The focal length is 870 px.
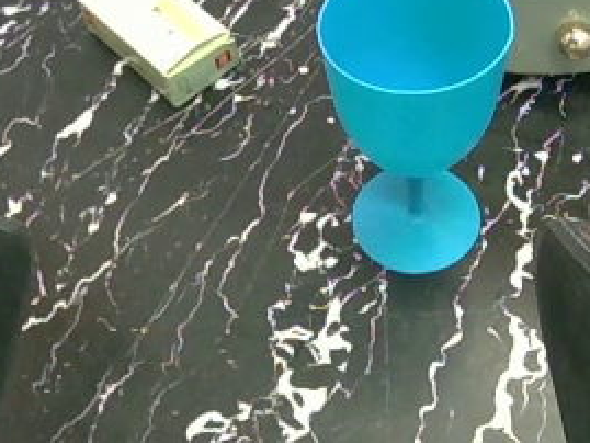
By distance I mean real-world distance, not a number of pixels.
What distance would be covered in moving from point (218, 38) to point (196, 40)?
0.014 metres

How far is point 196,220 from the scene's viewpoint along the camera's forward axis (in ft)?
1.725

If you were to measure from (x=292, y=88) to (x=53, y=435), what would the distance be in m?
0.258

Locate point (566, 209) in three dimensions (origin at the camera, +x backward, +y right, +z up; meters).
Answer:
(-0.498, 0.158, 0.007)

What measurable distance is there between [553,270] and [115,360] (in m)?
0.377

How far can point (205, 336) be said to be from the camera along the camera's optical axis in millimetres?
484

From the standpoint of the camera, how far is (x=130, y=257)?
517 mm

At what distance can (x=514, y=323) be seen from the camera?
46.5cm

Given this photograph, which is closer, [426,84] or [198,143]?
[426,84]

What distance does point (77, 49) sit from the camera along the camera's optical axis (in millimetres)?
616

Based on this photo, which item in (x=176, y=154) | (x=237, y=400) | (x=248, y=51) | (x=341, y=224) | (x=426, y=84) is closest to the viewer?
(x=426, y=84)

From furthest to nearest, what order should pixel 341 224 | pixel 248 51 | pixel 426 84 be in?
pixel 248 51 > pixel 341 224 > pixel 426 84

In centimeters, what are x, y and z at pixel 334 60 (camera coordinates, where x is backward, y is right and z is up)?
(-38.9, 1.8, 7.4)

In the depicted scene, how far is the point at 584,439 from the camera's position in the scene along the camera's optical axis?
0.415 feet

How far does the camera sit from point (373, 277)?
0.491m

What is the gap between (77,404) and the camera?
0.473 metres

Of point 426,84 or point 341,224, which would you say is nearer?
point 426,84

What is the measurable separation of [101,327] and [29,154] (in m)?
0.143

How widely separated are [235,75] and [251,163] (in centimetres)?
7.7

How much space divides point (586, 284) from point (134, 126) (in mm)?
477

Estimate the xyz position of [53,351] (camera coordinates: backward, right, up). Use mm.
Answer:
(-491, -133, -71)

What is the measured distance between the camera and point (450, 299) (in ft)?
1.566

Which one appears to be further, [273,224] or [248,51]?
[248,51]
